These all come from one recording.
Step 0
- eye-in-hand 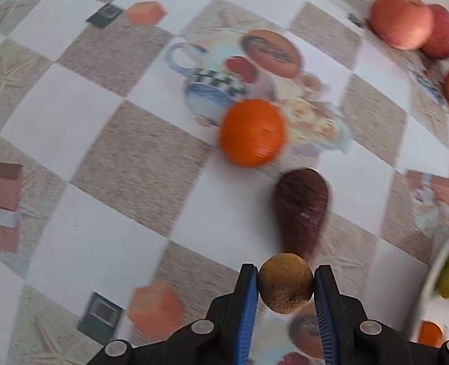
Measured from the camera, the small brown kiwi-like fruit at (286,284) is four inches away.
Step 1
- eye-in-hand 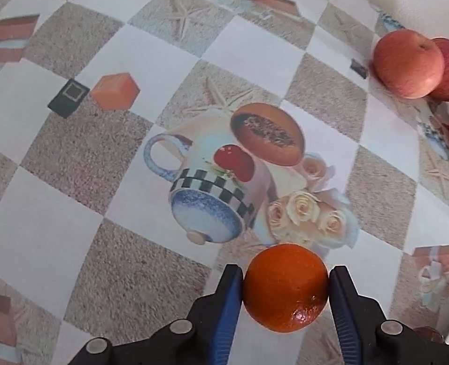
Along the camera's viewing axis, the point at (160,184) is six inches out.
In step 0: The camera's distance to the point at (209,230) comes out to six inches.
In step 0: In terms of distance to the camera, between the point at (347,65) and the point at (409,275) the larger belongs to the point at (347,65).
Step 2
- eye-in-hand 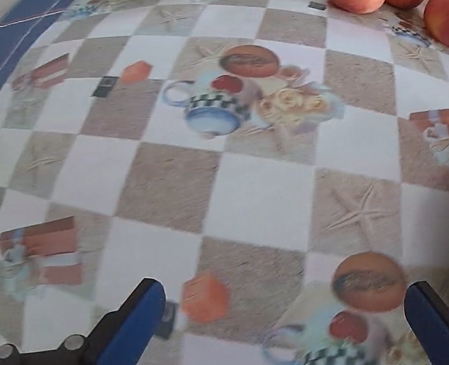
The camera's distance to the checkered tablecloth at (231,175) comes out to eight inches.
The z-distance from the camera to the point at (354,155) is eight inches.
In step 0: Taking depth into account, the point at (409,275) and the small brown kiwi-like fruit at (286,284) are six inches apart.
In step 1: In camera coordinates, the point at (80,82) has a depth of six inches.
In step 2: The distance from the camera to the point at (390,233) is seven inches.
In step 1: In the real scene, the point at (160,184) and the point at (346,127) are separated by six inches, point to point.
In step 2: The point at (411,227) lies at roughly seven inches from the camera.
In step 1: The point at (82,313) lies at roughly five inches from the camera.
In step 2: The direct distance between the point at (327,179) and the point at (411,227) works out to three inches.
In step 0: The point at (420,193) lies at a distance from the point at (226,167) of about seven inches.
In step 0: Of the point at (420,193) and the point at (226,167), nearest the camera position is the point at (226,167).
